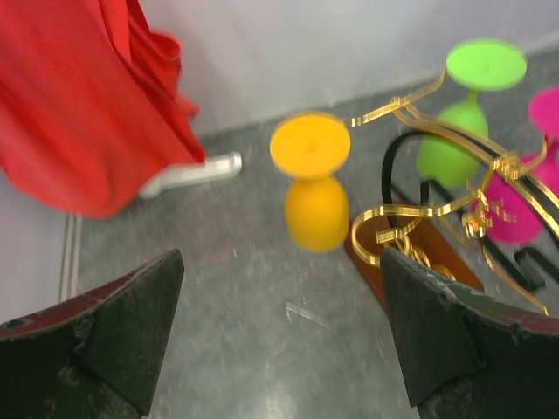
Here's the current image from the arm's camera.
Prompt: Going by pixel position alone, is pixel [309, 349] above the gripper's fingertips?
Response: no

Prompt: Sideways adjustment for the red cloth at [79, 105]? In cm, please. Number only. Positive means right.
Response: -24.4

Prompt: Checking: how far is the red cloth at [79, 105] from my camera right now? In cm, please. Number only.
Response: 40.8

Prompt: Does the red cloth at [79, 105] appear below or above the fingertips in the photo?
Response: above

